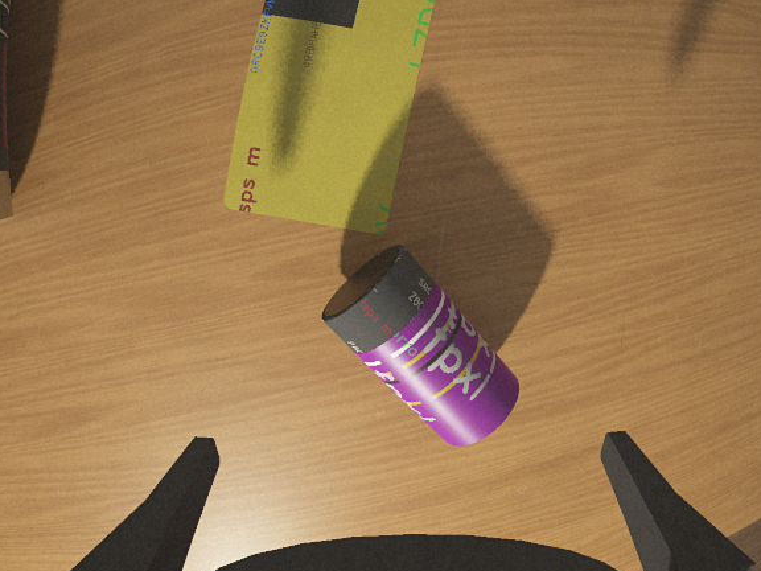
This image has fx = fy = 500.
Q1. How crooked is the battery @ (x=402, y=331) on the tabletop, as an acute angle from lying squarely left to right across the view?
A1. Approx. 49°

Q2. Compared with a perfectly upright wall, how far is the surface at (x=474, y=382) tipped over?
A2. Approx. 69°

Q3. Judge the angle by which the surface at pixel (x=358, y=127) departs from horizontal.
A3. Approx. 0°

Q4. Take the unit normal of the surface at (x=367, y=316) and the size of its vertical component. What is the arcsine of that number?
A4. Approx. 78°

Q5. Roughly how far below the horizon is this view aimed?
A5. Approx. 75°

